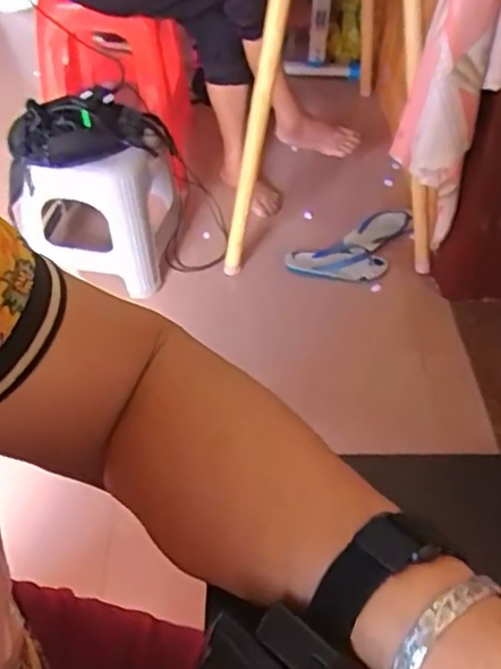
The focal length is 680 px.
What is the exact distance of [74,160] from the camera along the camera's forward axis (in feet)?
4.49

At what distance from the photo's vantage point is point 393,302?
155.5 centimetres

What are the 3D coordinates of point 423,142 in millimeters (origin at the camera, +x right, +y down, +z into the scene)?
(331, -367, 1267)

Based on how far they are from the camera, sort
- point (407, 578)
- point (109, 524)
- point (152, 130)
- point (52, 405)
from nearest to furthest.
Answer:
1. point (407, 578)
2. point (52, 405)
3. point (109, 524)
4. point (152, 130)

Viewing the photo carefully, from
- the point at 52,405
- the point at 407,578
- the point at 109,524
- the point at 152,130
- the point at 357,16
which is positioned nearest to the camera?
the point at 407,578

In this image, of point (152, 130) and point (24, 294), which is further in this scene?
point (152, 130)

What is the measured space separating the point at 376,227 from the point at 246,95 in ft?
1.56

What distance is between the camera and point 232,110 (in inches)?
64.03

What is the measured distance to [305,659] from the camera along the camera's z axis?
9.45 inches

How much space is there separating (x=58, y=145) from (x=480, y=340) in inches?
38.97

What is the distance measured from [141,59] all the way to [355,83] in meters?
0.88

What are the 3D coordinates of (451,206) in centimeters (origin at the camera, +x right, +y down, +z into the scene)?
(41.5, -26.3, 136.6)

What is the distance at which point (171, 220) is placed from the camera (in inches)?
68.24

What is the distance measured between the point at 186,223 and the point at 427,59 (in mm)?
770

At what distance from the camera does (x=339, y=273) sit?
1.61 m

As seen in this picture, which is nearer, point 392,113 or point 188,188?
point 188,188

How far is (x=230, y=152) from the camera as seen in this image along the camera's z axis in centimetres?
174.4

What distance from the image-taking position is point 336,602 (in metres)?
0.25

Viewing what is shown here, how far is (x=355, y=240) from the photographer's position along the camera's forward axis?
170.7 cm

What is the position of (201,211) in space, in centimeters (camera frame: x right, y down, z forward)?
(-12.1, -30.7, 169.9)

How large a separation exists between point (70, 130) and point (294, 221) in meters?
0.67

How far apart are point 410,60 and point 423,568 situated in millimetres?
1375
